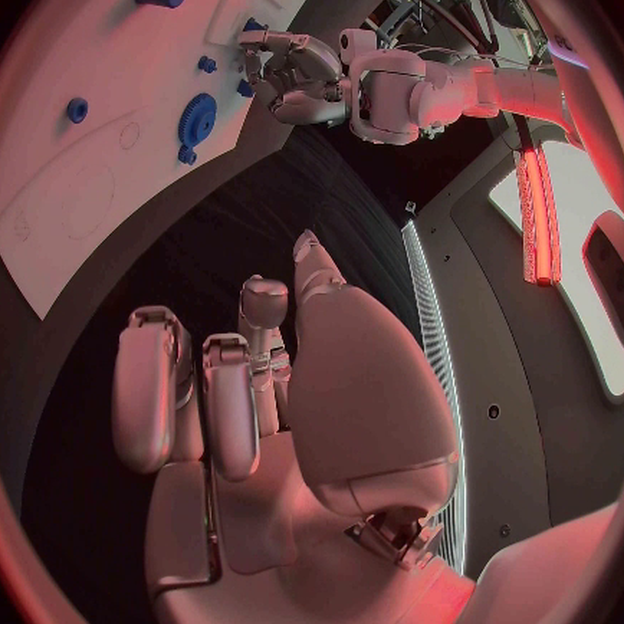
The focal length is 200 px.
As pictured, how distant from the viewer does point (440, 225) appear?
2.065 m

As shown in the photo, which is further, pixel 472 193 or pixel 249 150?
pixel 472 193

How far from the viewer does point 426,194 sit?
7.687 feet

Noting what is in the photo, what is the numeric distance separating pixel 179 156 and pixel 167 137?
43 millimetres

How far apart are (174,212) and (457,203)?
9.236ft

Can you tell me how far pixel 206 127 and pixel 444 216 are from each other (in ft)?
8.951

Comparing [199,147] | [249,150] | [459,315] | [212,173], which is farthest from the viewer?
[459,315]

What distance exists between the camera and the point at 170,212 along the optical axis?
0.275 metres

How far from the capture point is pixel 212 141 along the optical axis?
0.252m

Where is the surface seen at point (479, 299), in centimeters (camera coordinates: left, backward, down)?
(-146.3, -132.6, -9.1)

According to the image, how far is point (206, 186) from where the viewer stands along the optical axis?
351mm

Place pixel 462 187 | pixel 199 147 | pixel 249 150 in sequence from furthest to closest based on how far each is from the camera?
pixel 462 187
pixel 249 150
pixel 199 147

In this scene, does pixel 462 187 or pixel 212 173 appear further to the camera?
pixel 462 187

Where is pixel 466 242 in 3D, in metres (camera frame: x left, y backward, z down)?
(-1.645, -1.635, -0.599)

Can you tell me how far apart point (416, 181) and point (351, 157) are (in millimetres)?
960

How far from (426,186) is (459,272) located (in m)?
1.328

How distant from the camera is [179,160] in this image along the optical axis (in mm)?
204

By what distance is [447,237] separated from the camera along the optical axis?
1890mm

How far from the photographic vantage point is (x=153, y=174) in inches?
6.71

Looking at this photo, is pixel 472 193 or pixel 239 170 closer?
pixel 239 170

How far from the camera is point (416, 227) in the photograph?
2441 millimetres

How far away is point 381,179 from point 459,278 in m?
1.496

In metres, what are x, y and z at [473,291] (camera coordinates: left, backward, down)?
(-1.468, -1.402, -0.157)
